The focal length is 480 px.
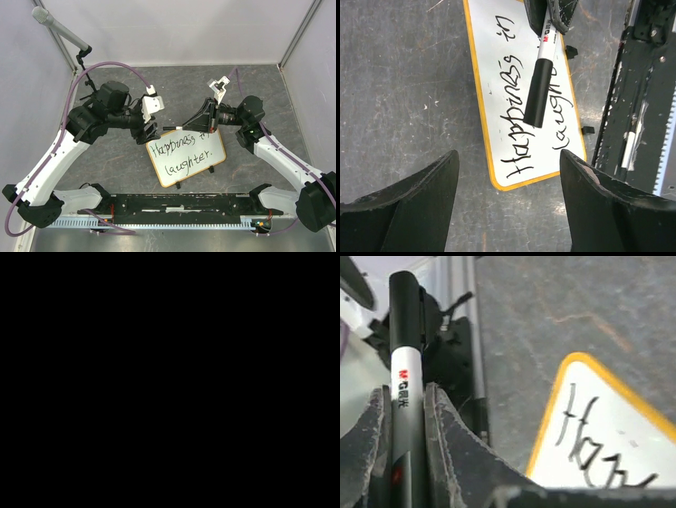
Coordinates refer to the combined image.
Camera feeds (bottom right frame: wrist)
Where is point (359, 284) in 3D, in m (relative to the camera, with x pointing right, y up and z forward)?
(-0.068, 0.045, 0.211)

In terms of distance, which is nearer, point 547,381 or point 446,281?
point 547,381

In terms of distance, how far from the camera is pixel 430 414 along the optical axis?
4.63 inches

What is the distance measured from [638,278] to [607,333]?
7.8cm

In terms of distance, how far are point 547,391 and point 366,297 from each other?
35.3 centimetres

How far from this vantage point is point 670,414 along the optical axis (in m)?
0.464

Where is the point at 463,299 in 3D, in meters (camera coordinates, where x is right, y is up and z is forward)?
(-0.066, 0.120, 0.702)

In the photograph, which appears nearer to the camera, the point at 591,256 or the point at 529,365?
the point at 529,365

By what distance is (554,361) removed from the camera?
1.852 ft

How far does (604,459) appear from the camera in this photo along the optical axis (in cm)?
31.8

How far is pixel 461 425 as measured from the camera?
0.109 metres

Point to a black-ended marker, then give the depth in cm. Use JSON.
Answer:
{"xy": [404, 331], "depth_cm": 16.5}

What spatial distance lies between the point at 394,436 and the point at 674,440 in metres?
0.203

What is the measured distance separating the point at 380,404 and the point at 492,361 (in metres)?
0.496

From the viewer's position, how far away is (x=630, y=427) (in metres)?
0.298

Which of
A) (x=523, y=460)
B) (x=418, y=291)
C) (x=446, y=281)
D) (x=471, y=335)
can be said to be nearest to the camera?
(x=418, y=291)

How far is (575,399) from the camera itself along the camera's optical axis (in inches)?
13.33

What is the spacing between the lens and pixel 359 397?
71.2 cm
